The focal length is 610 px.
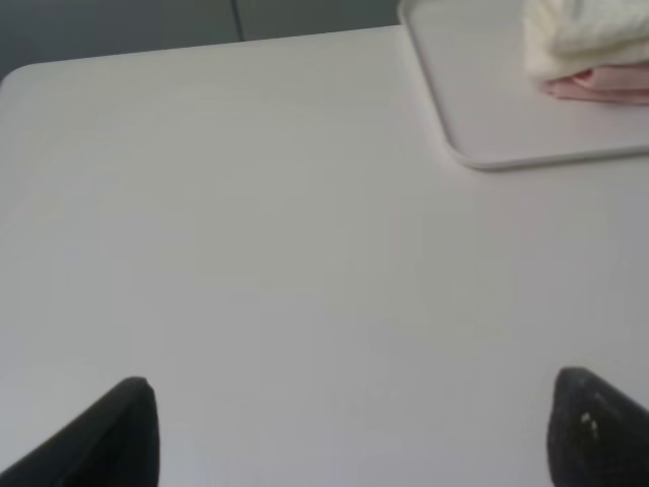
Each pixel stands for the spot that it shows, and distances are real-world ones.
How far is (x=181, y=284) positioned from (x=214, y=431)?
0.107m

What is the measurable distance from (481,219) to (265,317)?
163 mm

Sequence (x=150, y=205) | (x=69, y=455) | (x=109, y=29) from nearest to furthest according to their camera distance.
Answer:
(x=69, y=455), (x=150, y=205), (x=109, y=29)

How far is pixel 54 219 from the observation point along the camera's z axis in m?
0.444

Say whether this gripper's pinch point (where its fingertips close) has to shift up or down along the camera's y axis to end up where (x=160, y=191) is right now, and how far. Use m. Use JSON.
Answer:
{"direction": "up", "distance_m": 0.072}

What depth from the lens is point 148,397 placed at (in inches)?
4.58

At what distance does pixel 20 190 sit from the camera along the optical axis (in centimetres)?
46.4

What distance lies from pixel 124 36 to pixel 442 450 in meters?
0.519

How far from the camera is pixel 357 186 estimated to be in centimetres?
45.3

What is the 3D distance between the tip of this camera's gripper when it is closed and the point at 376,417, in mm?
225

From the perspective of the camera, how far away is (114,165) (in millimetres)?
478

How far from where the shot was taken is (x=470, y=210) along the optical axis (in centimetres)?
43.1

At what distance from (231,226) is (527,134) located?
23.6 cm

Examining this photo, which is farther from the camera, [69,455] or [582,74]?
[582,74]

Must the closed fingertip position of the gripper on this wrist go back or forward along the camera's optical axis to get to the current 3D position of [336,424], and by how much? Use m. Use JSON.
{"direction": "forward", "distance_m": 0.213}

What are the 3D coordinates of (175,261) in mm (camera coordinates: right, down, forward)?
(-104, 9, 416)

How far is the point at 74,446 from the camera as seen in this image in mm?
93

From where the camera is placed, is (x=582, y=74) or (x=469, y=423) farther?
(x=582, y=74)

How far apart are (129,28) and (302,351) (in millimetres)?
427

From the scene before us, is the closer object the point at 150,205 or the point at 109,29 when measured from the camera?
the point at 150,205

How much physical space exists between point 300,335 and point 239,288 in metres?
0.055

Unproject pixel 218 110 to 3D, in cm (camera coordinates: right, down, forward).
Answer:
(-9.3, -11.5, 51.6)

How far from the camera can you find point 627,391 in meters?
0.337

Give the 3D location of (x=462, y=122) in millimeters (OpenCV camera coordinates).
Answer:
(105, -99, 487)

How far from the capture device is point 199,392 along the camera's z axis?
354mm

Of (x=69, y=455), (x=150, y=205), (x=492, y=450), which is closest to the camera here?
(x=69, y=455)

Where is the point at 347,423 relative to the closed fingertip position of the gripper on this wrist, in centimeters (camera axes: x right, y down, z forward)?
(0.6, 6.6, 21.3)
